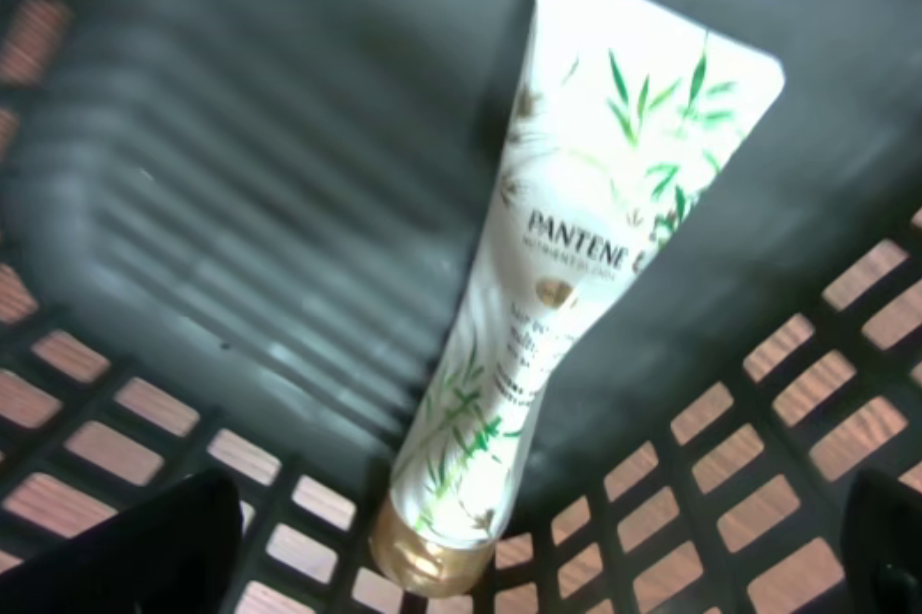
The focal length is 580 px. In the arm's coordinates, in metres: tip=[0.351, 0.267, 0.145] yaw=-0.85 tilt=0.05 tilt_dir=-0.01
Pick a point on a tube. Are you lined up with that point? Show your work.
Tube: at (645, 92)
Going straight down, the gripper lands at: (520, 294)
Gap right in the image ≈ 0.035 m
Gap up in the image ≈ 0.057 m
Image right, in the arm's axes = (cos(yaw), sin(yaw)) = (cos(-0.85), sin(-0.85)) = (0.660, -0.751)
Image up, in the arm's axes = (-sin(yaw), cos(yaw)) = (0.751, 0.660)
Move = gap right × image right + gap up × image up = 0.035 × (0.660, -0.751) + 0.057 × (0.751, 0.660) = (0.066, 0.011) m
Target = tip + move = (0.351, 0.267) + (0.066, 0.011) = (0.417, 0.278) m
Distance to move = √(0.066² + 0.011²) = 0.067 m
Lined up (within 0.02 m)? 0.067 ≥ 0.02, so no
